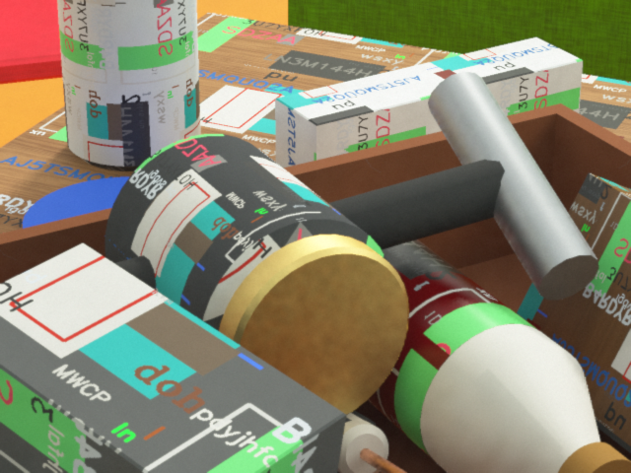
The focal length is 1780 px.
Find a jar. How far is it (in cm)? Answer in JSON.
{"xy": [264, 264], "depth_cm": 65.5}
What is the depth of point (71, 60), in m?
0.967
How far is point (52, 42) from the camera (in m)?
2.108
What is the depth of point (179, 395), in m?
0.554
